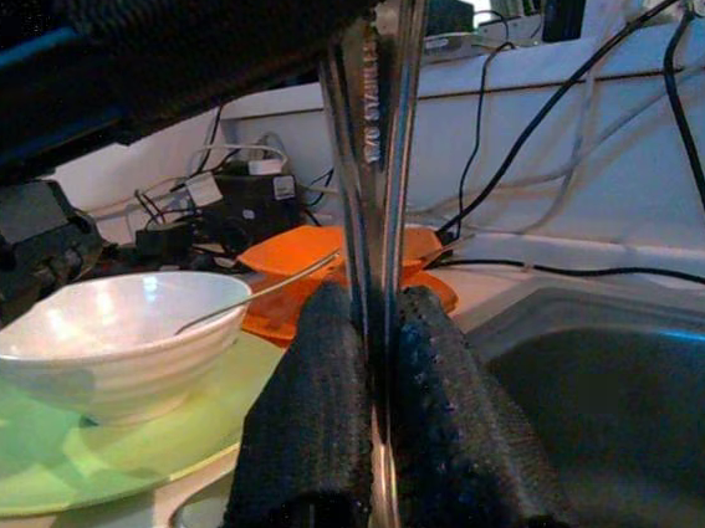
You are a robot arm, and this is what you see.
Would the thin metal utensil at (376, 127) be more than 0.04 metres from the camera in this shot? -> yes
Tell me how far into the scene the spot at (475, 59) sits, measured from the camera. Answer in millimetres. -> 527 millimetres
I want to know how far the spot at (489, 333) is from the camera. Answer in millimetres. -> 408 millimetres
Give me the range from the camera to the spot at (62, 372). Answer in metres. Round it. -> 0.23 metres
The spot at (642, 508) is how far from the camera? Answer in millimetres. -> 408 millimetres
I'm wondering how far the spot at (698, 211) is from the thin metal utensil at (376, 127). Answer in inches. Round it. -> 18 inches
